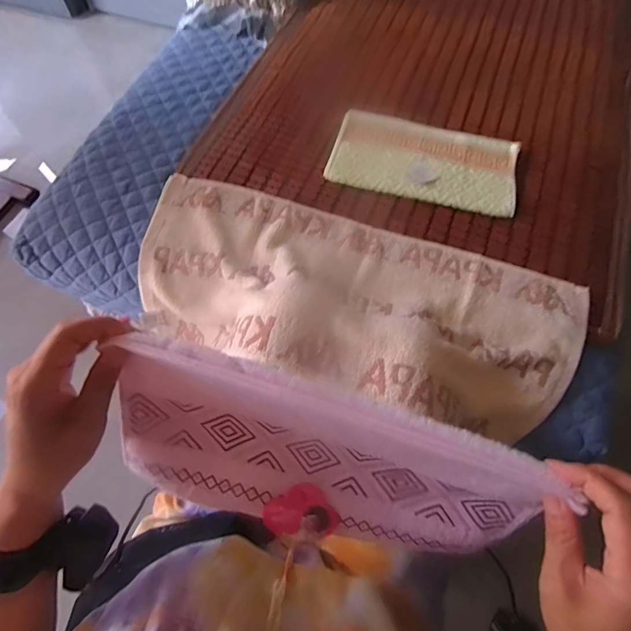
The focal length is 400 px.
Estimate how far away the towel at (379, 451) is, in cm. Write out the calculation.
Edges: (119, 378), (586, 512)
Actual size ≈ 37.4 cm
Size in the image = √((586 − 119)² + (512 − 378)²) = 486 px
Distance from the camera = focal length × actual size / size in the image = 400 × 37.4 / 486 = 30.8 cm
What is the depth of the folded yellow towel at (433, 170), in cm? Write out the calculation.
Edges: (333, 144), (516, 182)
Actual size ≈ 32.2 cm
Size in the image = √((516 − 333)² + (182 − 144)²) = 187 px
Distance from the camera = focal length × actual size / size in the image = 400 × 32.2 / 187 = 68.9 cm
